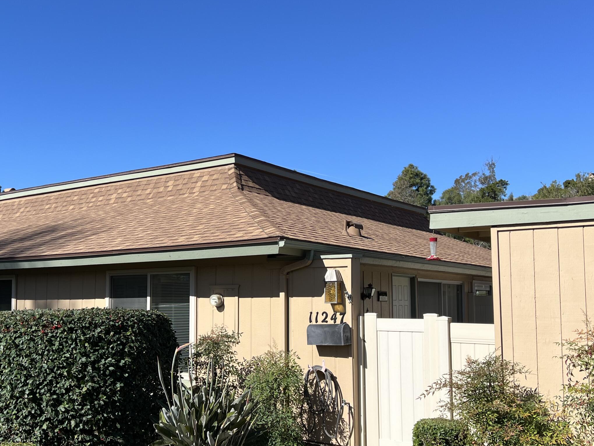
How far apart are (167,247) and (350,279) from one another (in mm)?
2721

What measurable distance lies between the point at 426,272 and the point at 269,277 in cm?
437

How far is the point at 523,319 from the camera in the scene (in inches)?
222

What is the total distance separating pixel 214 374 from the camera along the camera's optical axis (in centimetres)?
746

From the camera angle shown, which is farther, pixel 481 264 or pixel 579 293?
pixel 481 264

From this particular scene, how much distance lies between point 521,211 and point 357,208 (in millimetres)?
7693

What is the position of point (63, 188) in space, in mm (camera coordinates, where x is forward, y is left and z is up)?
(12993, 5506, 810)

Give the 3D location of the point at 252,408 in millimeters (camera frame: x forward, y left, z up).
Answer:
(5889, 472, -1978)

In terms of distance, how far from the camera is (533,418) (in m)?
4.80

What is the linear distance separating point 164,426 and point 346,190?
349 inches

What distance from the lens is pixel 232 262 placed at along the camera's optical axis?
322 inches

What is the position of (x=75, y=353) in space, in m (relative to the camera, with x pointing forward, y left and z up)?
(5.60, 2.28, -1.34)

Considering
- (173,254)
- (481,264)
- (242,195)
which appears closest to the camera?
(173,254)

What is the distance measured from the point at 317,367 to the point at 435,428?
88.3 inches

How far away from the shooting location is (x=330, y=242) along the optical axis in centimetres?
841

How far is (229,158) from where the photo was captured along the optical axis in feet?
35.1

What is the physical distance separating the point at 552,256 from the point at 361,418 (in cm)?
307

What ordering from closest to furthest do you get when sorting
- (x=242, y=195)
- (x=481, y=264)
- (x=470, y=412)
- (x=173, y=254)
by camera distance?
(x=470, y=412), (x=173, y=254), (x=242, y=195), (x=481, y=264)

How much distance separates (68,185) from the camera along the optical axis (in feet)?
42.4

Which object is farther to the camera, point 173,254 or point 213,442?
point 173,254

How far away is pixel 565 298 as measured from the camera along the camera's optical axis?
5473 mm

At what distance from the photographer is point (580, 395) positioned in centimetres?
504
